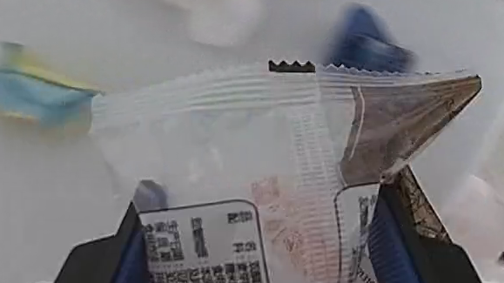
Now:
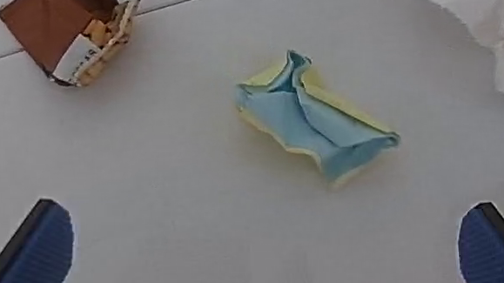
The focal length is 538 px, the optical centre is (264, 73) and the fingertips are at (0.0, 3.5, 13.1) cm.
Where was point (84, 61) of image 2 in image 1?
out of view
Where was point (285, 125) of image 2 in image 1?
[4, 98]
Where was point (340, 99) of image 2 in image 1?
[48, 71]
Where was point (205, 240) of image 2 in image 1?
out of view
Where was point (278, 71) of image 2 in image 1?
out of view
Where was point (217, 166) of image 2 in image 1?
out of view
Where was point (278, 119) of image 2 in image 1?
[0, 95]
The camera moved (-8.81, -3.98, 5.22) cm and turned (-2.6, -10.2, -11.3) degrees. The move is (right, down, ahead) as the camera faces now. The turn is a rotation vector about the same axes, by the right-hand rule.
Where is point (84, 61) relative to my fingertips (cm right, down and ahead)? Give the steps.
Same point in image 1: out of view, so can't triangulate
Depth ~ 20.3 cm
Right of the camera ~ -7.1 cm
Down from the camera ~ -0.5 cm
From the fingertips = (right, down, depth) - fingertips = (-7.1, -0.5, 20.3) - (0.0, 3.5, 13.1) = (-7.1, -4.0, 7.2) cm
Is that point where the fingertips would close? no
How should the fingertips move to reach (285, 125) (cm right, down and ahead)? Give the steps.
Same point in image 1: (4, 98)
Lens distortion: too large to triangulate
Depth ~ 20.0 cm
Right of the camera = (x - centre x) * depth / focal length = (285 - 264) * 20.0 / 538 = 0.8 cm
Down from the camera = (y - centre y) * depth / focal length = (125 - 73) * 20.0 / 538 = 1.9 cm
From the fingertips = (right, down, depth) - fingertips = (0.8, 1.9, 20.0) - (0.0, 3.5, 13.1) = (0.8, -1.6, 6.9) cm
Is that point where the fingertips would close? no
